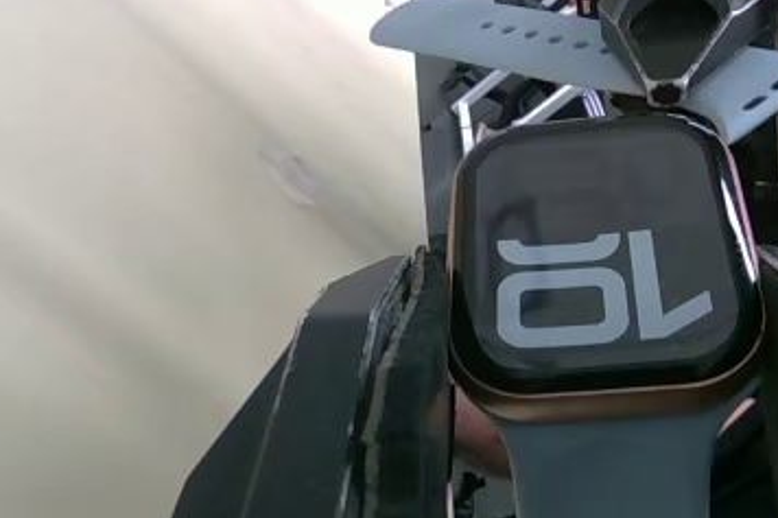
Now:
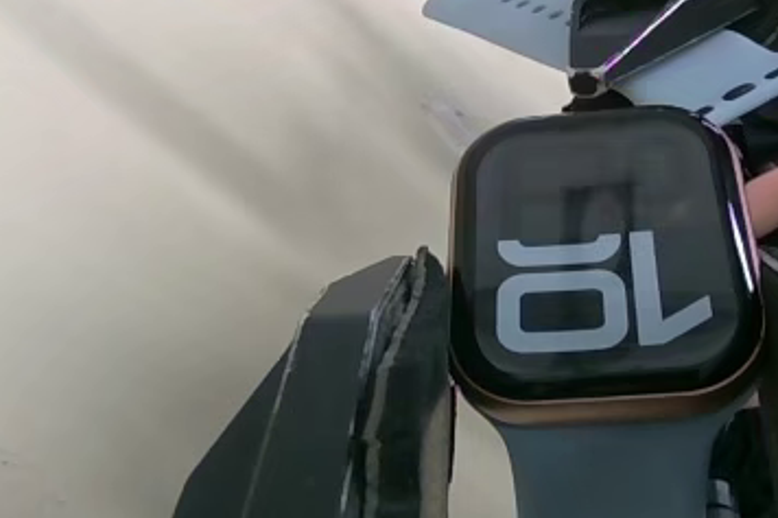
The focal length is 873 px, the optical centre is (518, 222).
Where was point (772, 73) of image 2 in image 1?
moved
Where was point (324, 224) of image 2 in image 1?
[218, 262]
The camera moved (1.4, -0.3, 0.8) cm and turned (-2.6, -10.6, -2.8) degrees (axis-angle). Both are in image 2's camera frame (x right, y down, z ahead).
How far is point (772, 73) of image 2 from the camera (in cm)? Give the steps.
Match in image 1: it moved, so can't triangulate
Estimated depth: about 12.3 cm
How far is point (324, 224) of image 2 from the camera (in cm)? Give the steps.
Match in image 1: (218, 262)
Lens distortion: small
With the camera's turn undone = (218, 262) rotated by (2.6, 10.6, 2.8) degrees = (389, 211)
Disparity in x = 389 - 324 = 65 px
Pixels from centre = 389 - 518 = -129 px
Depth = (focal length * move right - pixels from centre * move ahead) / disparity = (873 * 1.4 - (-129) * 0.8) / 65 = (1222.2 - (-103.2)) / 65 = 1325.4 / 65 = 20.4 cm
